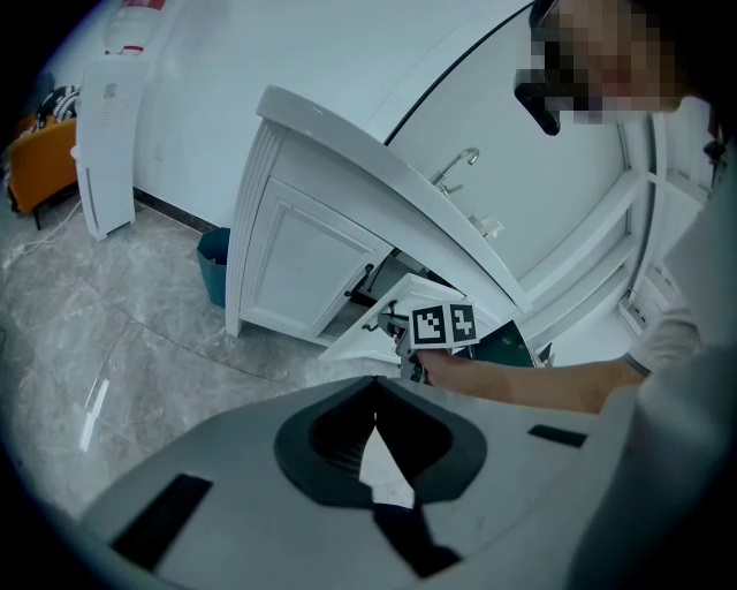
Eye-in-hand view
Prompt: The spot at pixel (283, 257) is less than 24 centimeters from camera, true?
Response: No

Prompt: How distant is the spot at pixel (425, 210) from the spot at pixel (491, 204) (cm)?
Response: 93.9

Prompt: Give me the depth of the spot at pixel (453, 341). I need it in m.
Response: 0.213

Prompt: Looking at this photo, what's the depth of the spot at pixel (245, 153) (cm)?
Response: 54.3

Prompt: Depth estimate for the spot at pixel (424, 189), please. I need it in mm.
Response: 267

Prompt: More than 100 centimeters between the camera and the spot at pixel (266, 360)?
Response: No

